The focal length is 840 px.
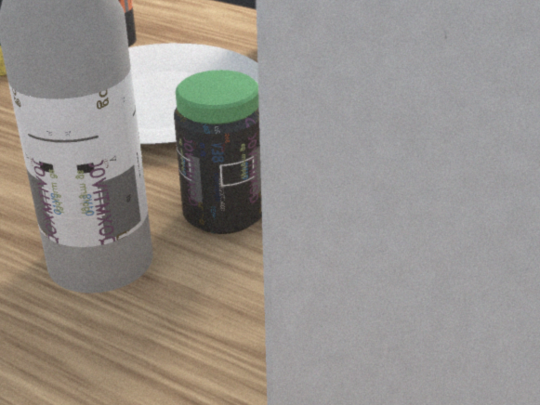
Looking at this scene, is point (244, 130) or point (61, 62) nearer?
point (61, 62)

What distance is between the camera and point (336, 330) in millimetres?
358

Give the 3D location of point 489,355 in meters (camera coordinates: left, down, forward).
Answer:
(-0.083, 0.058, 0.319)

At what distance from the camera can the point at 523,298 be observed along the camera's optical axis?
0.298m

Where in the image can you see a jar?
[218,150]

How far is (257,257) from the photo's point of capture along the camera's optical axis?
611mm

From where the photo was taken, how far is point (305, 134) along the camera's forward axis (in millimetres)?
314

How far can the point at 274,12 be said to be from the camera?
0.294m

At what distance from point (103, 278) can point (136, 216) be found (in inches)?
1.91

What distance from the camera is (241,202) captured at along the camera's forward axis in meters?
0.617

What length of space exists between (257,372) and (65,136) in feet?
0.611

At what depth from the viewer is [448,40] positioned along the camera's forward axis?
0.264 meters

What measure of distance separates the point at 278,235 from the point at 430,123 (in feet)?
0.303

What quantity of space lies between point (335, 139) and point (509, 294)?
0.084 metres

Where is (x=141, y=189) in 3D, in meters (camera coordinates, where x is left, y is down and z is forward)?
(0.087, -0.009, 0.571)

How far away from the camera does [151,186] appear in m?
0.693
